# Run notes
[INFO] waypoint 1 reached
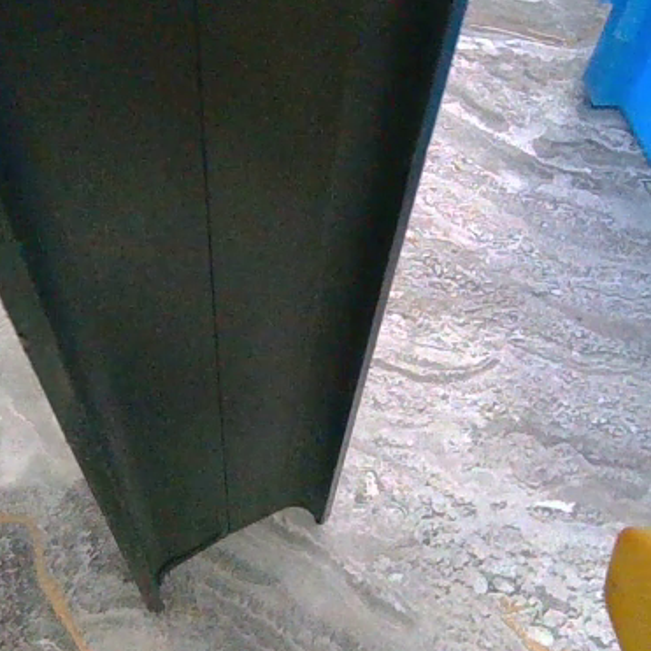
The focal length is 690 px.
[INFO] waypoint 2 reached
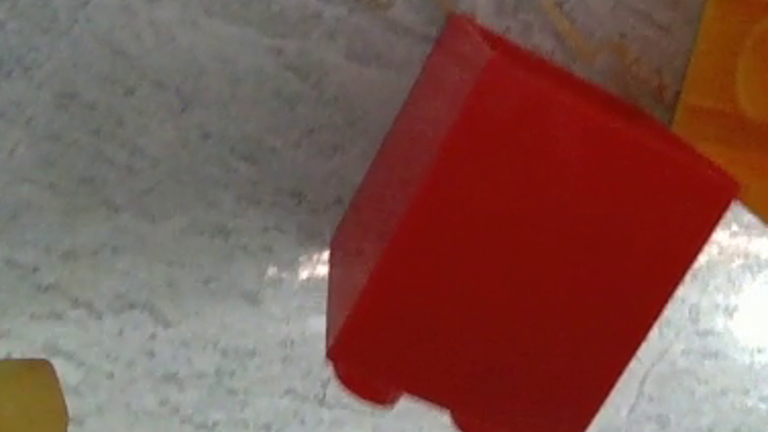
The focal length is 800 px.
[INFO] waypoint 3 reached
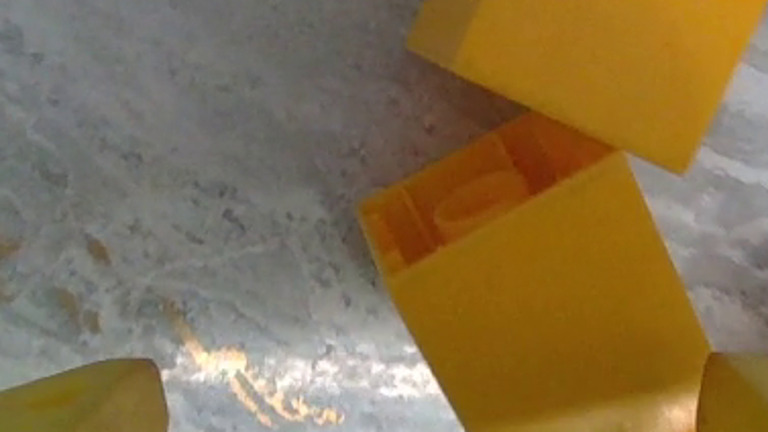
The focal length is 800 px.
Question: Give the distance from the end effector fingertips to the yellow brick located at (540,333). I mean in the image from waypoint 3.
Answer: 15mm

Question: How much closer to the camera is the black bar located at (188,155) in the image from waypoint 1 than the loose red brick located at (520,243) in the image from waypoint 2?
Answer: 24mm

